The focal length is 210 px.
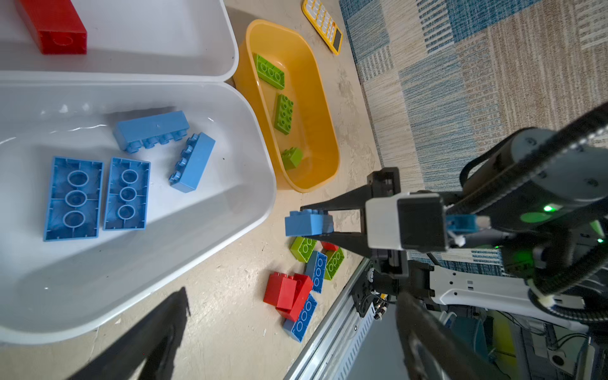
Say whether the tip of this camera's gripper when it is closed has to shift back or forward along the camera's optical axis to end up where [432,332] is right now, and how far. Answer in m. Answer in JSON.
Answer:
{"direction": "back", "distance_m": 0.024}

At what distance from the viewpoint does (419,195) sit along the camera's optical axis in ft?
0.450

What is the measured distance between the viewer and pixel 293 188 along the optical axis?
309 millimetres

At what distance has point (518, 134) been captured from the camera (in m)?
0.160

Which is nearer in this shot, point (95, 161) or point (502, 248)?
point (95, 161)

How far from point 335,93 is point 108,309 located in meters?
0.567

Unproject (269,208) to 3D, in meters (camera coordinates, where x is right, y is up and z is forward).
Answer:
(-0.029, -0.029, 0.269)

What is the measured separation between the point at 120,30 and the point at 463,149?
782mm

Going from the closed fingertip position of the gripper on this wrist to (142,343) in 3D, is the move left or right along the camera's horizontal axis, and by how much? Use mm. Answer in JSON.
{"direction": "left", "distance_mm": 47}

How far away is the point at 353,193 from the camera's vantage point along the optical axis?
0.714 feet

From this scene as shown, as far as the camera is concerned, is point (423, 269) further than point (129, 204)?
Yes

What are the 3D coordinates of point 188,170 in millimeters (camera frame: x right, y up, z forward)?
(-114, 13, 234)

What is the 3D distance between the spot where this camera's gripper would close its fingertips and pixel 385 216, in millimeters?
83

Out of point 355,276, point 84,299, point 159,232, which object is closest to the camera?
point 84,299

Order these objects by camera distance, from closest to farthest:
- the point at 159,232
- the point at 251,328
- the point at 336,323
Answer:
the point at 159,232 < the point at 251,328 < the point at 336,323

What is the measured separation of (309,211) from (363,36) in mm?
698

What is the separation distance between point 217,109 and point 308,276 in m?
0.278

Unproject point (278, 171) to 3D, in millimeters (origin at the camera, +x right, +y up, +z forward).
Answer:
(-19, 17, 301)

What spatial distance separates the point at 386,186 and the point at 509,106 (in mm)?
575

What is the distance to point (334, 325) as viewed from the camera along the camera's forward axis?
436mm

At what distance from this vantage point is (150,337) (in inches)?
2.82

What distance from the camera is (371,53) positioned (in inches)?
27.00

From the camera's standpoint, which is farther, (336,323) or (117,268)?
(336,323)

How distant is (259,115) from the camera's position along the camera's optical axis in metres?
0.296

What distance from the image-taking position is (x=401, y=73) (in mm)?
652

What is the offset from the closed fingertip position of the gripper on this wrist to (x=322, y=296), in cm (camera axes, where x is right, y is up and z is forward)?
(6.0, -15.9, 32.8)

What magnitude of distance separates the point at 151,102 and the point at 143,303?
0.195 metres
